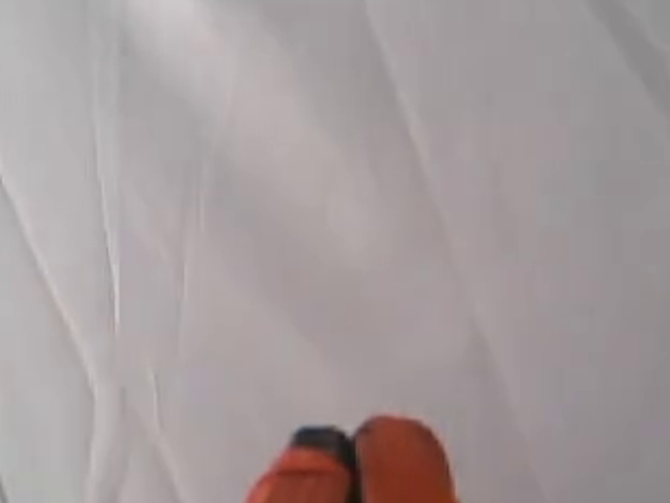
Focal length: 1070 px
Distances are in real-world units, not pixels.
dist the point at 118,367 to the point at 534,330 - 0.293 metres
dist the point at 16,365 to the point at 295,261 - 0.223 metres
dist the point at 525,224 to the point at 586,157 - 0.058 metres
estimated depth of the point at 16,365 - 0.781 metres
